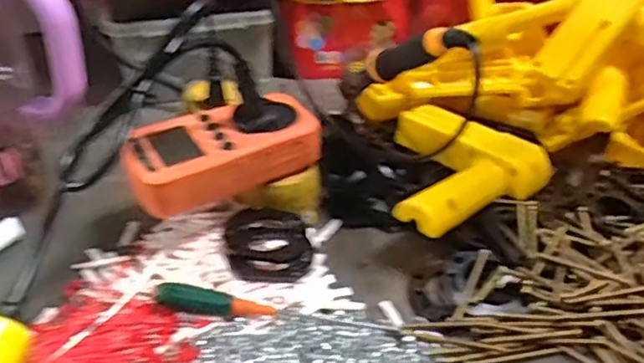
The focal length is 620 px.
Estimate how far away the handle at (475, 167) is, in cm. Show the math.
Edges: (402, 146), (542, 147)
Actual size ≈ 10.5 cm
Size in pixels = sqrt((542 - 402)^2 + (147 - 146)^2) = 140 px
Depth = focal length * actual size / size in pixels = 620 * 10.5 / 140 = 46.5 cm
